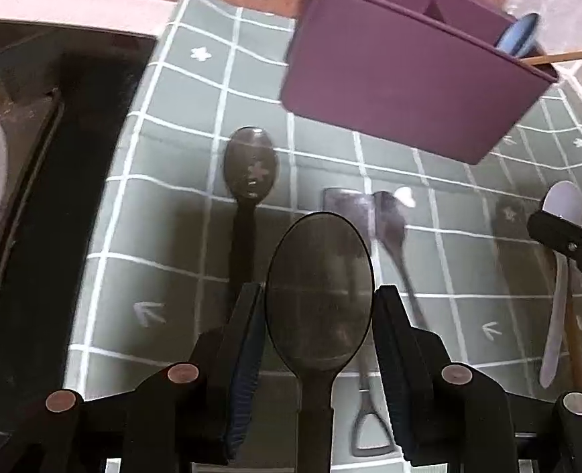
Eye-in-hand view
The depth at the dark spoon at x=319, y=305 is 11.7 cm.
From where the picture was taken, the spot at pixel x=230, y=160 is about 24.3 cm away.
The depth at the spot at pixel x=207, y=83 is 27.0 cm.
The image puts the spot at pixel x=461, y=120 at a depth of 27.6 cm.
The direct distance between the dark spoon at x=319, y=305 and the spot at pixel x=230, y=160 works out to 14.9 cm.
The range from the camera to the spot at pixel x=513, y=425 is 6.2 cm.
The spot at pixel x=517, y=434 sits 6.4 cm from the camera.
